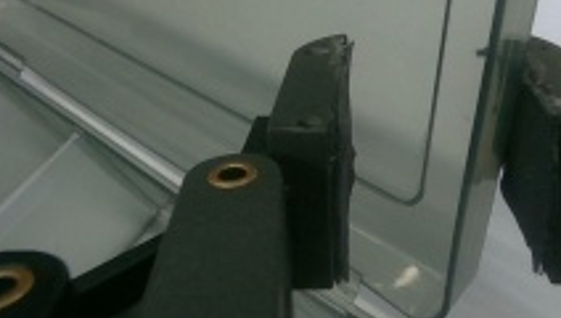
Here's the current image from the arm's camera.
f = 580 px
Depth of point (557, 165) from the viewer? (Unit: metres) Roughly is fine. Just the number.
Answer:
0.07
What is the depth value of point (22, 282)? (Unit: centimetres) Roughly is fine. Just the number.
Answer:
7
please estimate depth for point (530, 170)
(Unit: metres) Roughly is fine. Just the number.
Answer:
0.08
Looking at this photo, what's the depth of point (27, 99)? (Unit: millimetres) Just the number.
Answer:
190
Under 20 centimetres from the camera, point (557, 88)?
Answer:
yes
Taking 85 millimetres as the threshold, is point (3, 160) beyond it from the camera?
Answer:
yes
